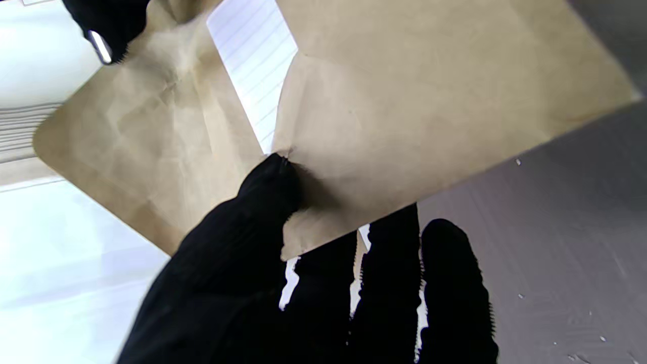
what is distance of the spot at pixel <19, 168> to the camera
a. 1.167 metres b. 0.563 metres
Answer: b
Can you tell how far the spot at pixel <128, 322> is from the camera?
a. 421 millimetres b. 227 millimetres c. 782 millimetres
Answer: a
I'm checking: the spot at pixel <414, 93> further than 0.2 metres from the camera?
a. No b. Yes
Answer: a
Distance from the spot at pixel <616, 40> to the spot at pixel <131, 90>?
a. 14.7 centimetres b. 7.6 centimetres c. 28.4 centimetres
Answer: c
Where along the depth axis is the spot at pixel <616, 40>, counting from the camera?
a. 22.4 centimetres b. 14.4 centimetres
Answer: b
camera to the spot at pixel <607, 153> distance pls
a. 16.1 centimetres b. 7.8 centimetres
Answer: a
